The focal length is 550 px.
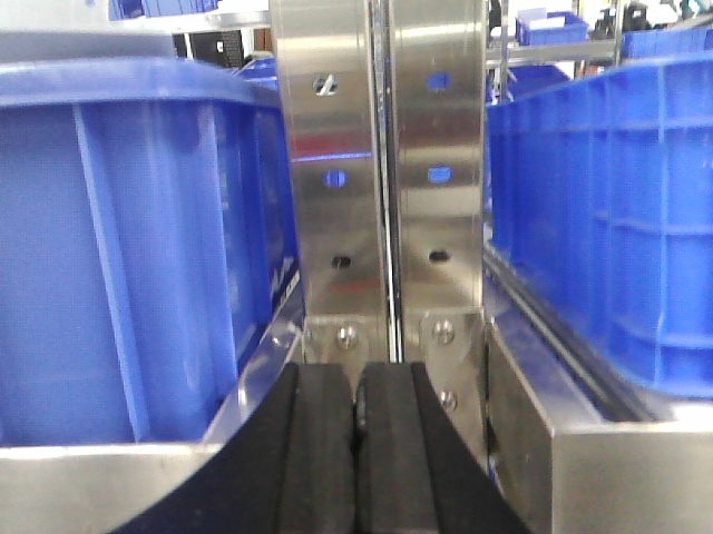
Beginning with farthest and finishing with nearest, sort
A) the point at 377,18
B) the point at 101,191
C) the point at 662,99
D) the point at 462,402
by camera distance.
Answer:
the point at 462,402
the point at 377,18
the point at 662,99
the point at 101,191

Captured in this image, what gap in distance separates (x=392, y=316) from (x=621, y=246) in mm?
132

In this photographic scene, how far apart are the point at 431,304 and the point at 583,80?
0.154 metres

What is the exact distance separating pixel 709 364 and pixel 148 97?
0.275m

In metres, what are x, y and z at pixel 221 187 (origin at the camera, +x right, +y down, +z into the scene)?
(-0.056, -0.025, 0.257)

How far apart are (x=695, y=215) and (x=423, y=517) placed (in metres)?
0.236

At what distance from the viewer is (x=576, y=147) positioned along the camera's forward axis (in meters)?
0.342

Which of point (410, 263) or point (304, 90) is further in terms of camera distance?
point (410, 263)

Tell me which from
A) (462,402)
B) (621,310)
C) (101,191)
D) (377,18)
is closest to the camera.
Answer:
(101,191)

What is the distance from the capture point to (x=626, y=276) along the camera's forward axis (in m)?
0.291

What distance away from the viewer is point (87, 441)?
254mm

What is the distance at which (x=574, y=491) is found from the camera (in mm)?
222

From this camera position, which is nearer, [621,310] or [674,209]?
[674,209]

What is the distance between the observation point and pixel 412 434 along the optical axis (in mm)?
86

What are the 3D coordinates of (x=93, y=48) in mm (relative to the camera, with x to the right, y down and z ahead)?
(-94, -73, 210)

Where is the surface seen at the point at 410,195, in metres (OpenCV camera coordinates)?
(0.038, -0.026, 0.305)

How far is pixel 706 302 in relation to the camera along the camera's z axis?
255 millimetres

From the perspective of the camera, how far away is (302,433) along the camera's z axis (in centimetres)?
8.7

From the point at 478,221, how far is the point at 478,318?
0.198ft

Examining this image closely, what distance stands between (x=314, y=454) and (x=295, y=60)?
0.756 ft

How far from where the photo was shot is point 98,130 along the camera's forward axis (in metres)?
0.214

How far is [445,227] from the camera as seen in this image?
1.022 feet

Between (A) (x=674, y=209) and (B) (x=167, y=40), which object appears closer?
(A) (x=674, y=209)
